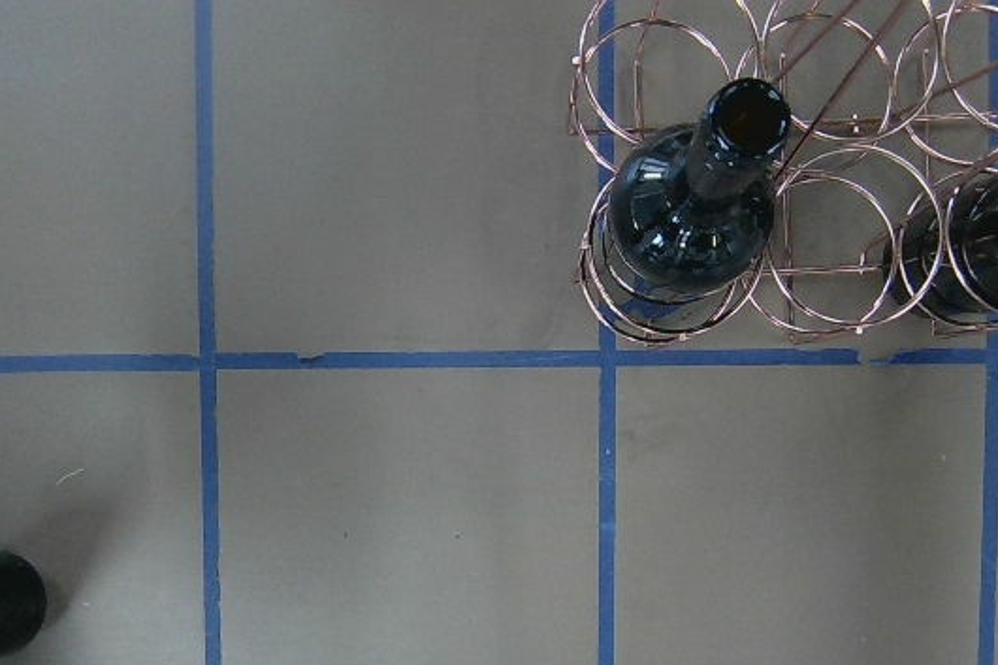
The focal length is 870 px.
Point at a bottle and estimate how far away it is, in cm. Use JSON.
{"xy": [692, 196], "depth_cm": 34.2}
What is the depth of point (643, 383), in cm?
53.5
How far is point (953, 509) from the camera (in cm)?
54.0
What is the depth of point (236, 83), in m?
0.523
